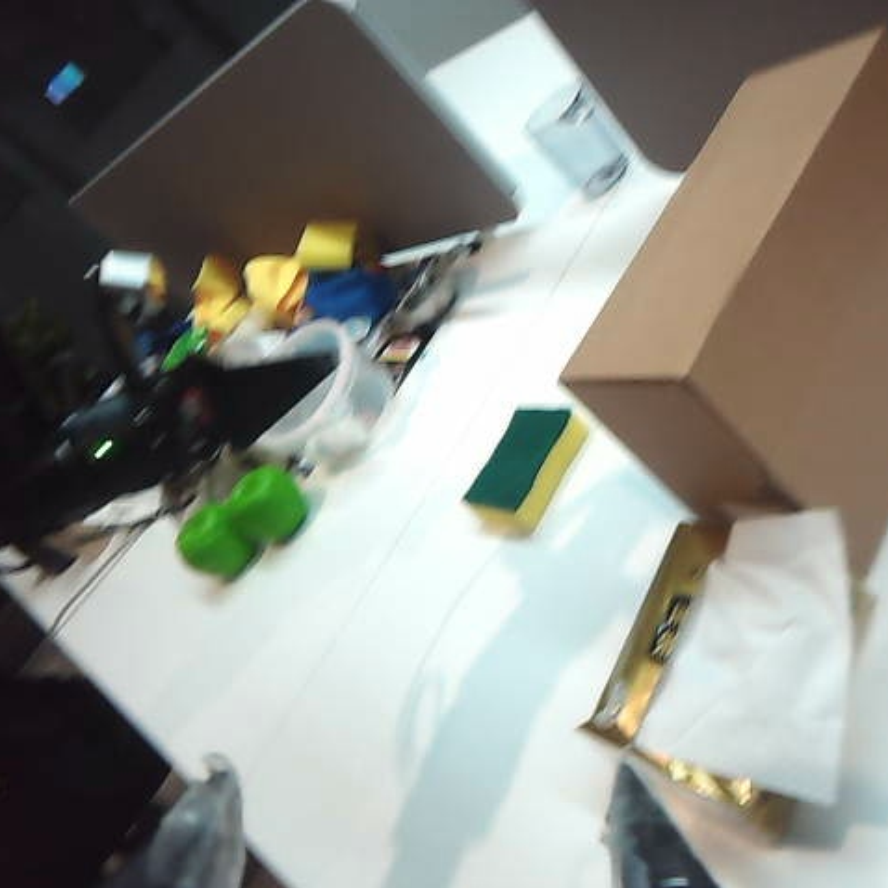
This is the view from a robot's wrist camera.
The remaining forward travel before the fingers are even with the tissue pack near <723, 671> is 9 inches.
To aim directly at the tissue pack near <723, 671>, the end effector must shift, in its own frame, down.
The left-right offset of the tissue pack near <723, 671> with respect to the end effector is 4 inches to the right.
